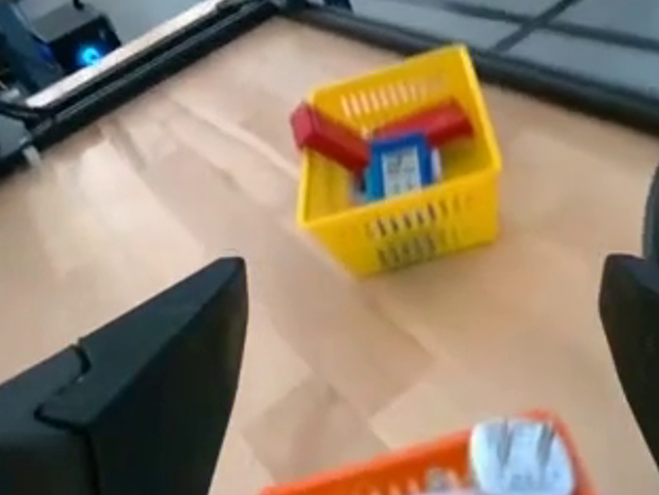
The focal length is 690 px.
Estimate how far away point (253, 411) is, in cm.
34.7
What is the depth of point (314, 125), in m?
0.41
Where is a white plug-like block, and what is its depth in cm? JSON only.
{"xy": [523, 468], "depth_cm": 20.7}
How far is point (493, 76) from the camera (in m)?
0.52
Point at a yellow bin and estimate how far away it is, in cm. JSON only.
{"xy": [386, 234], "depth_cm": 37.3}
